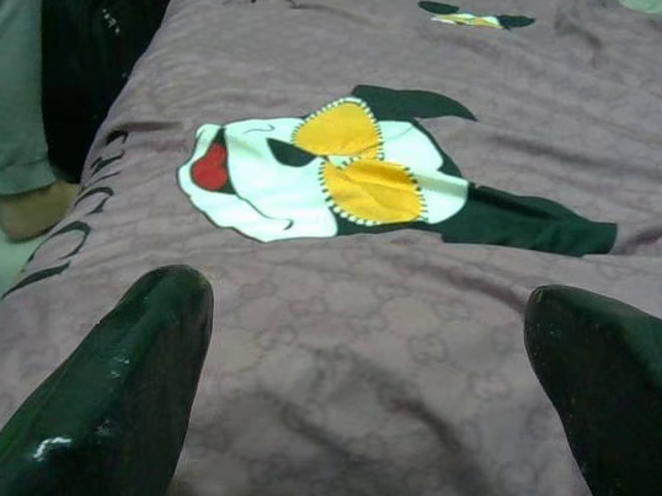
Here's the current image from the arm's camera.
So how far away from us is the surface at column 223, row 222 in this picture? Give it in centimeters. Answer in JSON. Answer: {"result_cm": 28.7}
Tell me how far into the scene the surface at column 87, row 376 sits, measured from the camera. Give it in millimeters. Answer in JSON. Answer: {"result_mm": 62}
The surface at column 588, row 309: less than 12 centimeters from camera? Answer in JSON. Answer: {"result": true}
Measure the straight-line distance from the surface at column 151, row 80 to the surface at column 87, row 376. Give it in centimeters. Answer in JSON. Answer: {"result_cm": 45.0}
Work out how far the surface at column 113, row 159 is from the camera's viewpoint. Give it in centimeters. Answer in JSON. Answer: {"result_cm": 37.0}
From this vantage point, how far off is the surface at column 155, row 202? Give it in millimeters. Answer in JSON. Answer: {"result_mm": 307}
